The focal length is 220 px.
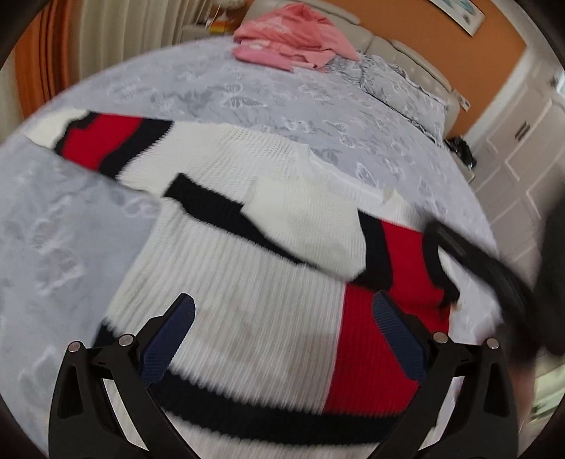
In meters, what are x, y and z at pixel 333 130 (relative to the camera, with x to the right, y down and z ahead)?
(0.141, -0.268, 0.535)

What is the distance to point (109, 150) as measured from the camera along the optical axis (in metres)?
0.251

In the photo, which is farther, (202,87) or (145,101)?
(202,87)

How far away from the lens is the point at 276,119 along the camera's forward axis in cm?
48.2

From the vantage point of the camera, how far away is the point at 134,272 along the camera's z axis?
189mm

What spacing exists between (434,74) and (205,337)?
7.087 ft

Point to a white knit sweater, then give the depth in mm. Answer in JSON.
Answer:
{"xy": [247, 282], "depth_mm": 236}

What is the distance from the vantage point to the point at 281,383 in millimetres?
180

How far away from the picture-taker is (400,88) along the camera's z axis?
1.074 m

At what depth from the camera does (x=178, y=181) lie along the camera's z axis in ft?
0.918

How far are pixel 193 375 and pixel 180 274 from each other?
0.106 metres

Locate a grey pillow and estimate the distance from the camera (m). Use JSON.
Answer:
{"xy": [396, 85], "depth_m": 1.072}

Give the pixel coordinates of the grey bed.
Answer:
(71, 230)

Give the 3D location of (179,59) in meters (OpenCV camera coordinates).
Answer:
(-0.398, -0.664, 0.584)

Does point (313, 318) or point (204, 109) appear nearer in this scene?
point (313, 318)

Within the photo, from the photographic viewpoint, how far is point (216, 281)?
224mm

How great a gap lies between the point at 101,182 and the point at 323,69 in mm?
1254

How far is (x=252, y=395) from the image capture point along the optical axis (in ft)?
0.532

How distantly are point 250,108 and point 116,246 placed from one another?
0.448 metres

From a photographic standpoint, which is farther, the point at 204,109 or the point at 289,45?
the point at 289,45
